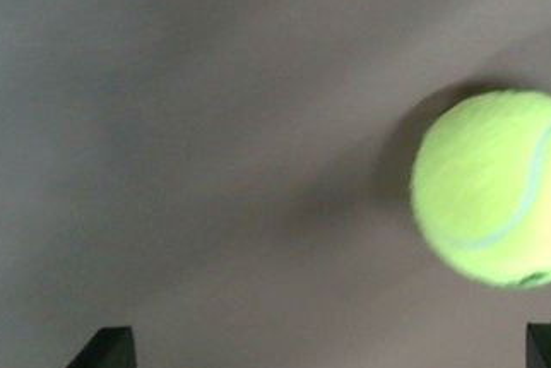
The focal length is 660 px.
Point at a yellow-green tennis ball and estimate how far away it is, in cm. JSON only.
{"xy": [514, 173], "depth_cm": 20.6}
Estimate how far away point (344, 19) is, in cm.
23.3
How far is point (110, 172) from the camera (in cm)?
24.5
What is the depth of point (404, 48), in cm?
24.1
